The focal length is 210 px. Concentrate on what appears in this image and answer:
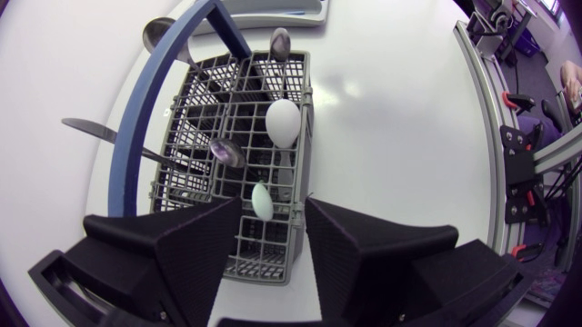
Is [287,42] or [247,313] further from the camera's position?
[247,313]

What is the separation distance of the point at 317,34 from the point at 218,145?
0.33 m

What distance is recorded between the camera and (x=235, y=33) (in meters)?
0.17

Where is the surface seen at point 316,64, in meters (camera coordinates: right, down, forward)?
(0.059, -0.143, 0.330)

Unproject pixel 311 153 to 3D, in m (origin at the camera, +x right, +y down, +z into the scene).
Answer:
(0.040, 0.007, 0.284)

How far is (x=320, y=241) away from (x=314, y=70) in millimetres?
306

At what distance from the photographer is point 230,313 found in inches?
8.94

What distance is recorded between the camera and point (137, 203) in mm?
317

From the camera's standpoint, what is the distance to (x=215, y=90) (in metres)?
0.21

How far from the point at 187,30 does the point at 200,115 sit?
96 millimetres

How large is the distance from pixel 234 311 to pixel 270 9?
0.59 m

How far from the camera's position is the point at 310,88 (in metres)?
0.18

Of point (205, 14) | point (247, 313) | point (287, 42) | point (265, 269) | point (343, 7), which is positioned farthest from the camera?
point (343, 7)

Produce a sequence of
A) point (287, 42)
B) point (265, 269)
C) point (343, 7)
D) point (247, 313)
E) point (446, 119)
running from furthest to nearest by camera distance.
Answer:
point (343, 7)
point (446, 119)
point (247, 313)
point (287, 42)
point (265, 269)

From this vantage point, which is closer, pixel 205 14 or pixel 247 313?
pixel 205 14

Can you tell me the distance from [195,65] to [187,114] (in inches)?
2.38

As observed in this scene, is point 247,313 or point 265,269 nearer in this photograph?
point 265,269

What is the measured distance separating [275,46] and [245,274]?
0.679 ft

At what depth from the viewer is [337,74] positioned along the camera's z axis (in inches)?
12.44

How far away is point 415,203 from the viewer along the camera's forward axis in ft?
0.76

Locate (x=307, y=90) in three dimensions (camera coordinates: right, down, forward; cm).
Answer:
(2.2, -5.1, 17.6)

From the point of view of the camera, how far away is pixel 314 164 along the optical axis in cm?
27.8

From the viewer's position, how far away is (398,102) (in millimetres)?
281
